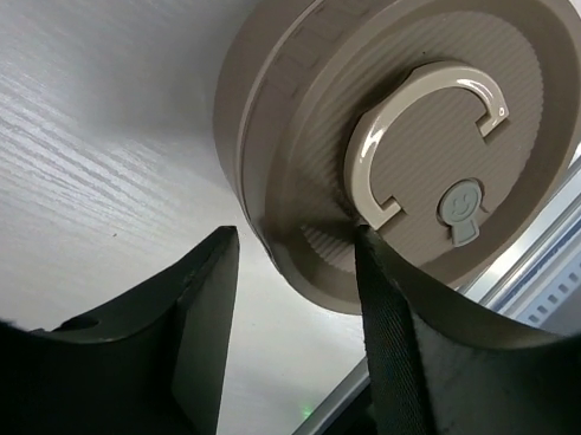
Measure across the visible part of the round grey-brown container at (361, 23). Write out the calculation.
Real span ≈ 12.2 cm
Edge pixels: (219, 85), (559, 175)
Span in the image = √((559 - 219)² + (175 - 85)²) = 352 px
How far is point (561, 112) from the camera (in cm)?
14.8
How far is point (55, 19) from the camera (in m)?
0.13
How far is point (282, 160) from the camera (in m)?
0.11
